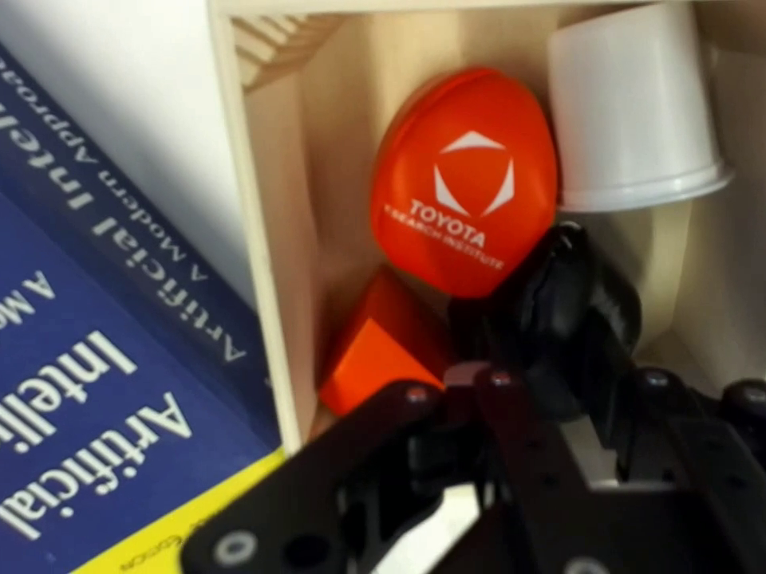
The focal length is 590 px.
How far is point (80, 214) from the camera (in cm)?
15.6
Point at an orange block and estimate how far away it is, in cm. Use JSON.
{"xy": [383, 359], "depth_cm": 16.3}
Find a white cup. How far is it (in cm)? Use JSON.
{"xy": [631, 104], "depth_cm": 14.8}
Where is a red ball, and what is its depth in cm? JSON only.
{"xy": [467, 182], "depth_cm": 15.6}
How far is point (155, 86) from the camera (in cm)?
17.5
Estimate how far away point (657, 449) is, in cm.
10.4
